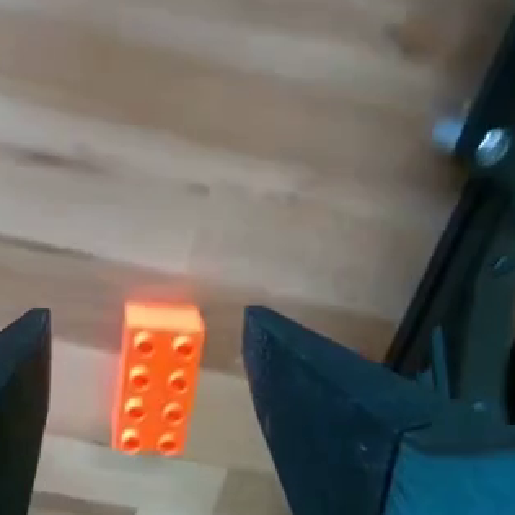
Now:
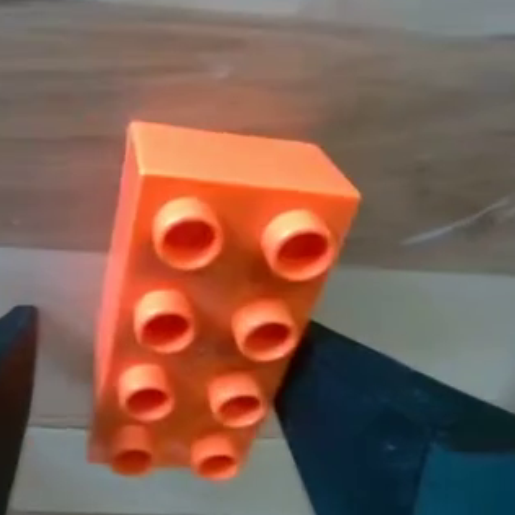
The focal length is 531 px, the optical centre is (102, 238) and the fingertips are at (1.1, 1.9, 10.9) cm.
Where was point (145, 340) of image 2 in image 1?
[133, 386]
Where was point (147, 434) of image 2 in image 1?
[137, 430]
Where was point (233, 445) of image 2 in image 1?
[174, 436]
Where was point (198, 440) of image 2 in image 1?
[158, 433]
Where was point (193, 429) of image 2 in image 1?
[155, 427]
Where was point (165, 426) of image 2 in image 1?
[144, 425]
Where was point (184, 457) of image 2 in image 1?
[153, 442]
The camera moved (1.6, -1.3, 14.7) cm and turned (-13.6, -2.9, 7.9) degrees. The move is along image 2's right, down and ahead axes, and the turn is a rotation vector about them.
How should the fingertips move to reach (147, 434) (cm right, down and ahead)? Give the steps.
Same point in image 1: (137, 430)
Lens distortion: small
Corrected for the turn = (137, 430) rotated by (13.6, 2.9, -7.9) degrees = (178, 289)
Parallax in y = 289 − 434 = -145 px
Pixels from centre = 289 − 238 = 51 px
Depth = (focal length × move down − pixels from centre × move ahead) ÷ parallax = (531 × (-1.3) − 51 × 14.7) ÷ (-145) = (-690.3 − 749.7) ÷ (-145) = -1440 ÷ (-145) = 9.9 cm
Right of the camera = (x − centre x) × depth ÷ focal length = (147 − 102) × 9.9 ÷ 531 = 0.8 cm
Down from the camera = (y − centre y) × depth ÷ focal length = (434 − 238) × 9.9 ÷ 531 = 3.7 cm
Offset = (right, down, depth) − fingertips = (0.8, 3.7, 9.9) − (1.1, 1.9, 10.9) = (-0.3, 1.8, -1.0) cm
Is that point where the fingertips would close? maybe
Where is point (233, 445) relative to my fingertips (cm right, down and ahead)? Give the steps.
Same point in image 1: (174, 436)
Lens distortion: small
Corrected for the turn = (174, 436) rotated by (13.6, 2.9, -7.9) degrees = (214, 290)
Parallax in y = 290 − 445 = -155 px
Pixels from centre = 290 − 238 = 52 px
Depth = (focal length × move down − pixels from centre × move ahead) ÷ parallax = (531 × (-1.3) − 52 × 14.7) ÷ (-155) = (-690.3 − 764.4) ÷ (-155) = -1454.7 ÷ (-155) = 9.4 cm
Right of the camera = (x − centre x) × depth ÷ focal length = (233 − 102) × 9.4 ÷ 531 = 2.3 cm
Down from the camera = (y − centre y) × depth ÷ focal length = (445 − 238) × 9.4 ÷ 531 = 3.7 cm
Offset = (right, down, depth) − fingertips = (2.3, 3.7, 9.4) − (1.1, 1.9, 10.9) = (1.2, 1.8, -1.5) cm
Is that point where the fingertips would close? maybe
